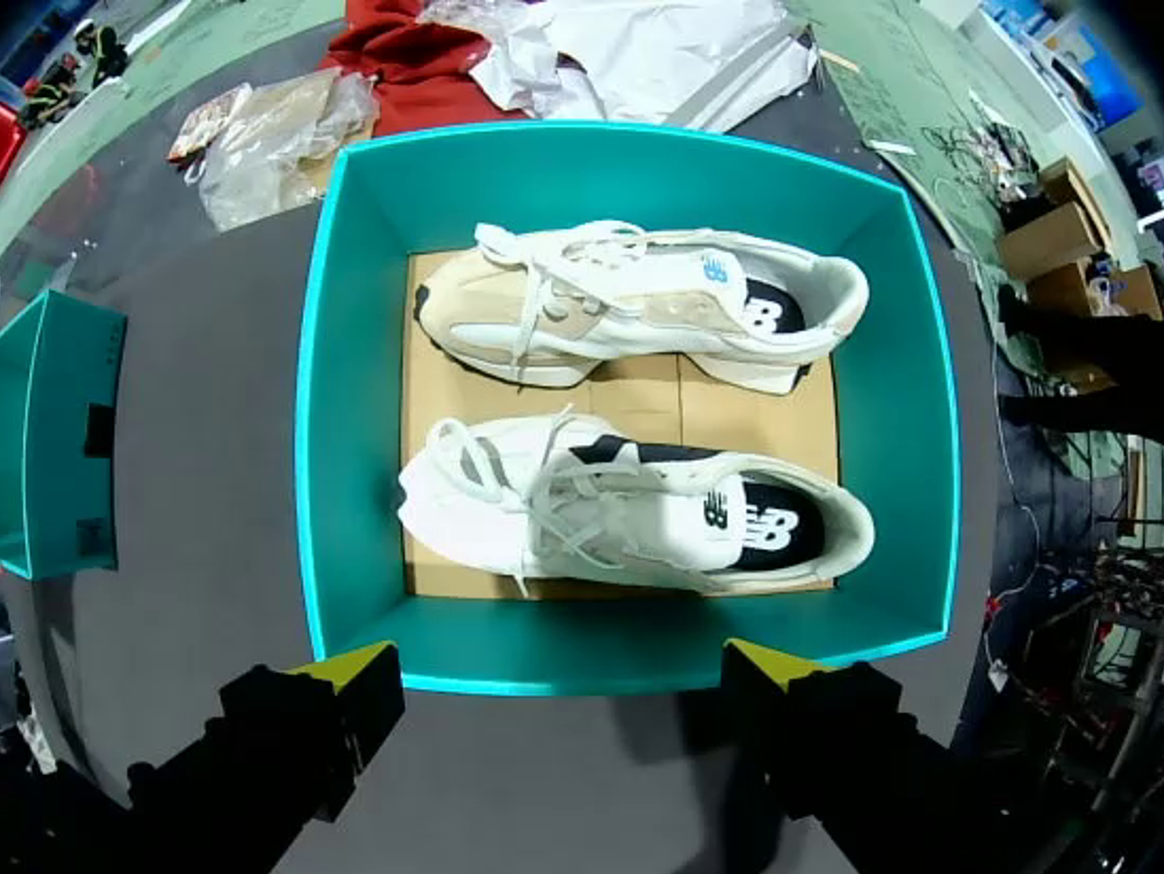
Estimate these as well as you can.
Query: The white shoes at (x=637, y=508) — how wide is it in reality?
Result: Roughly 8.2 cm.
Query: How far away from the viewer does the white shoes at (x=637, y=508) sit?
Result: Somewhere near 23.1 cm.
